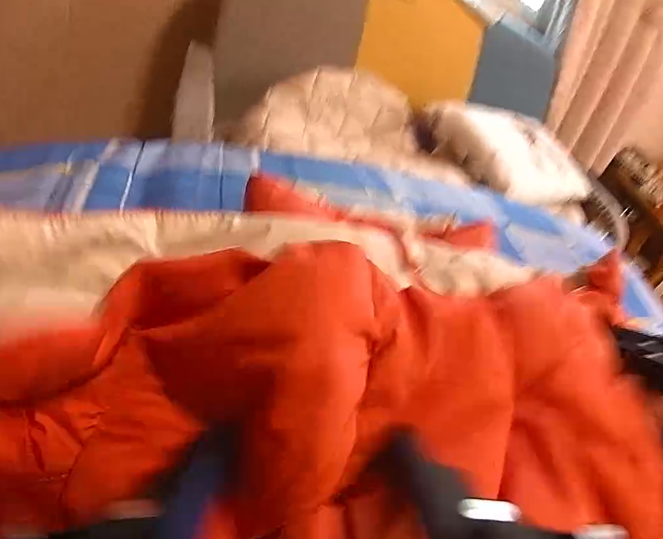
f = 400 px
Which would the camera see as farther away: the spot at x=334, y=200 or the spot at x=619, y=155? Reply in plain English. Of the spot at x=334, y=200 and the spot at x=619, y=155, the more remote from the camera is the spot at x=619, y=155.
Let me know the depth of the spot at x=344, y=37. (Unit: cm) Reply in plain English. Seen from the camera, the spot at x=344, y=37 lies at a depth of 91.8 cm.
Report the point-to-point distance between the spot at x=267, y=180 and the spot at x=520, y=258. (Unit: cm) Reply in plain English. The spot at x=520, y=258 lies at a distance from the spot at x=267, y=180 of about 34.4 cm.
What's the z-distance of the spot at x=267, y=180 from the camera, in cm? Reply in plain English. The spot at x=267, y=180 has a depth from the camera of 27.6 cm.
